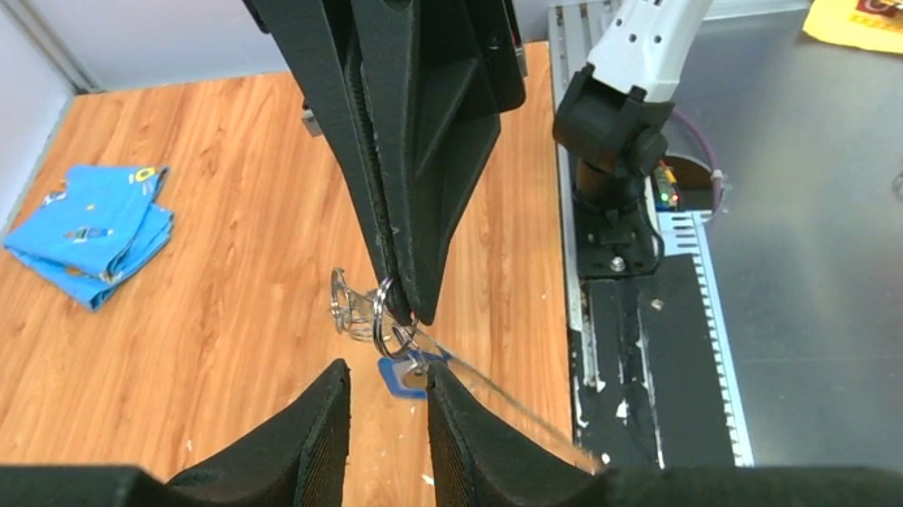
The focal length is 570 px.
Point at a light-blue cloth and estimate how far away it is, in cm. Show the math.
Position in the image: (94, 232)
Edge pixels: (49, 279), (153, 168)
Size in the image = sqrt((153 - 49)**2 + (279 - 168)**2) = 152 px
Real size ~ 18.6 cm
Depth = focal length * real size / size in the image = 570 * 18.6 / 152 = 69.8 cm
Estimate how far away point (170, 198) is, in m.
0.71
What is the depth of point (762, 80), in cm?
60.6
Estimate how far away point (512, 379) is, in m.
0.50
